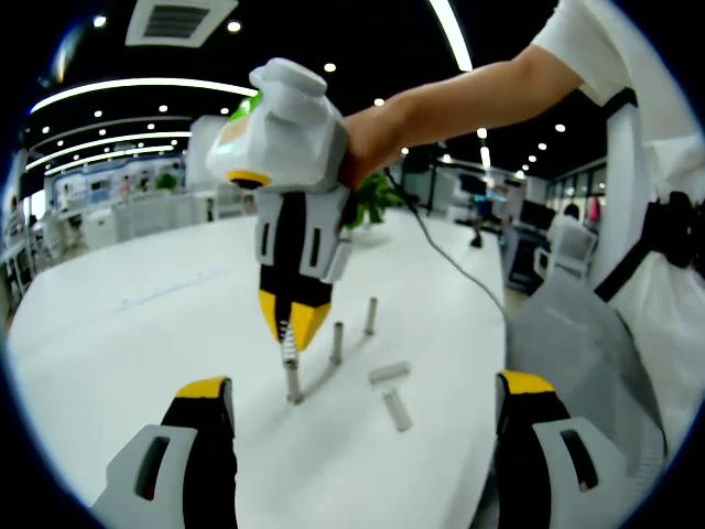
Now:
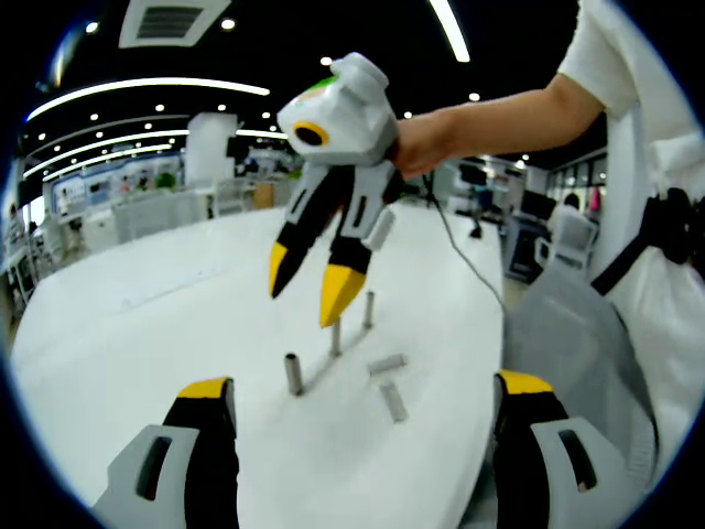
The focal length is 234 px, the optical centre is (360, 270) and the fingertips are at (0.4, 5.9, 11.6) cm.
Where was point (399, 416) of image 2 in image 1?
[402, 423]
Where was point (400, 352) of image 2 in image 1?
[403, 359]
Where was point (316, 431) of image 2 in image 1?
[317, 438]
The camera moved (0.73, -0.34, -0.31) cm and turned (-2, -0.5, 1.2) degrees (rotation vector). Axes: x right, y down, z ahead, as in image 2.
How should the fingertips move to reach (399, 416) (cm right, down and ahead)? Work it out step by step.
Same point in image 1: (402, 423)
Lens distortion: too large to triangulate
Depth by eye ≈ 20.6 cm
Right of the camera ≈ 4.0 cm
Down from the camera ≈ 15.1 cm
From the fingertips = (right, down, depth) - fingertips = (4.0, 15.1, 20.6) - (0.4, 5.9, 11.6) = (3.6, 9.2, 9.0) cm
Between the fingers? no
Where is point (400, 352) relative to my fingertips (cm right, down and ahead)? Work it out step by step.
Same point in image 1: (403, 359)
Lens distortion: small
Corrected for the turn = (403, 359) rotated by (2, 0.5, -1.2) degrees = (406, 349)
Disparity in x = 406 - 400 = 6 px, too small to triangulate
Depth by eye ≈ 30.3 cm
Right of the camera ≈ 5.5 cm
Down from the camera ≈ 11.2 cm
From the fingertips = (right, down, depth) - fingertips = (5.5, 11.2, 30.3) - (0.4, 5.9, 11.6) = (5.1, 5.3, 18.7) cm
Between the fingers? no
